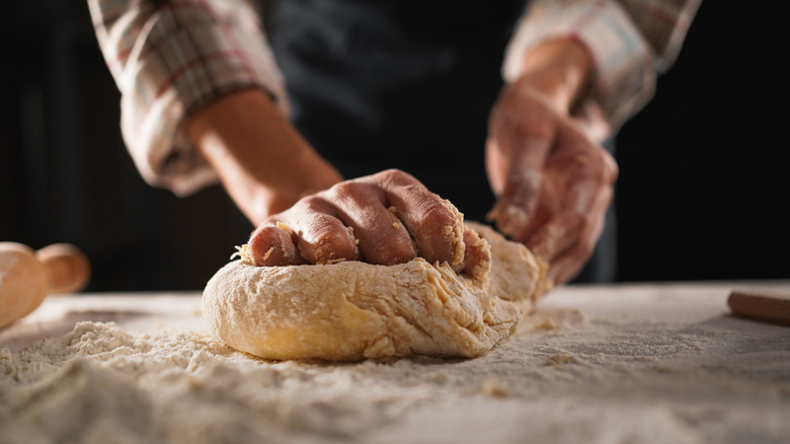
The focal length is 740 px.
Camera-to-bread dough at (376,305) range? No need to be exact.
319 millimetres.
